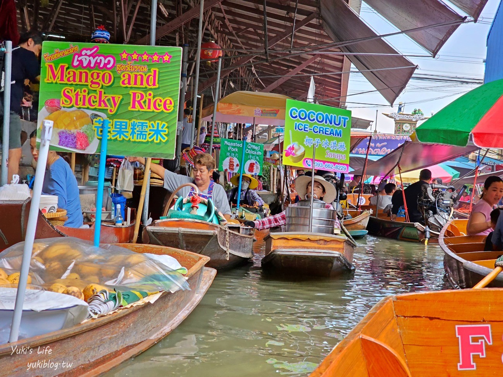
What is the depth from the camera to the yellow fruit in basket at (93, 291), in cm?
286.5
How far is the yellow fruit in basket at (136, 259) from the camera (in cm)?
334.2
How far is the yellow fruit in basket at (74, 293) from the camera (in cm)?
269.7
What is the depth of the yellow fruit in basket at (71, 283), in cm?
297.9
